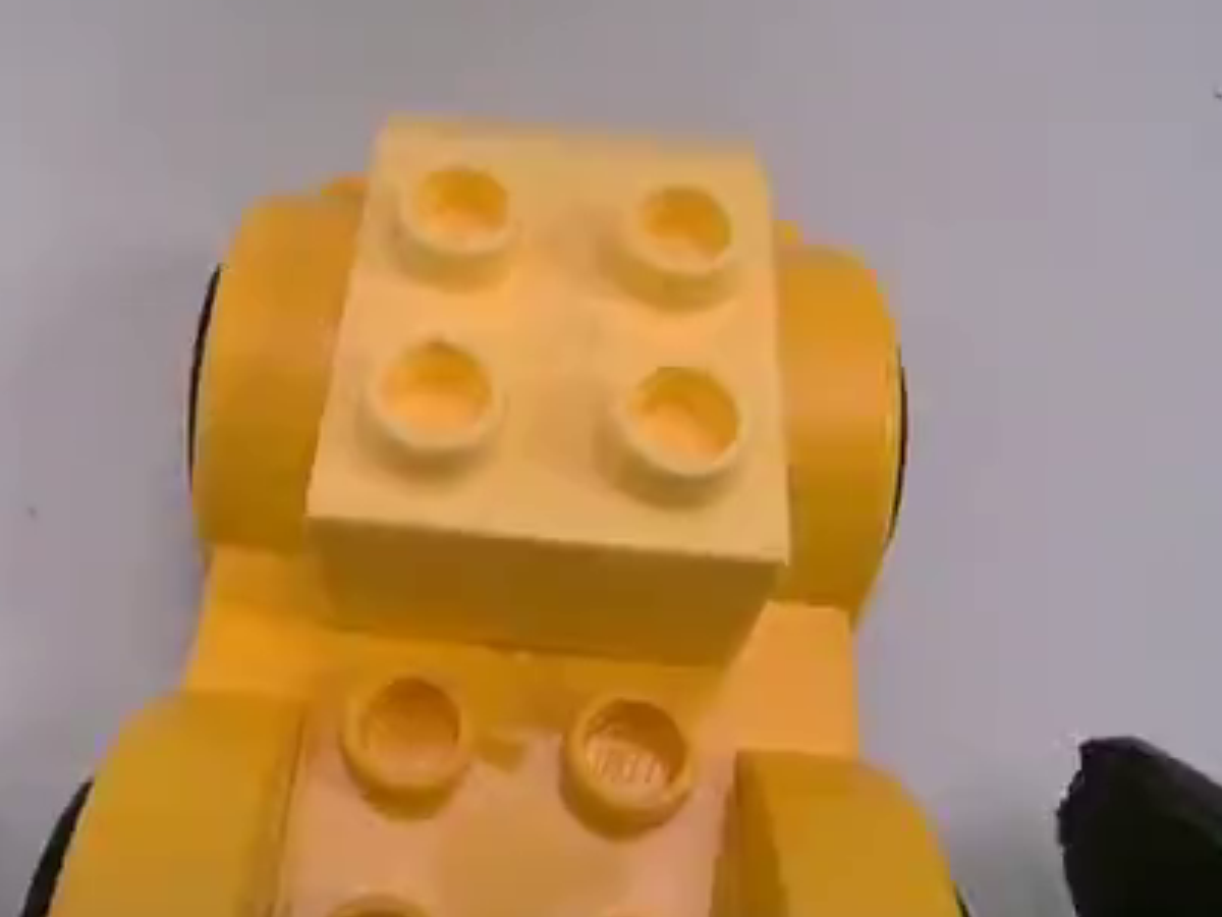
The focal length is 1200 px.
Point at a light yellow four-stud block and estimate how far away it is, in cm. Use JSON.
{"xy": [554, 371], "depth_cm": 8.7}
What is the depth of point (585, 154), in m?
0.10
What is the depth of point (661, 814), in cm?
8.4
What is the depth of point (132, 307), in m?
0.14
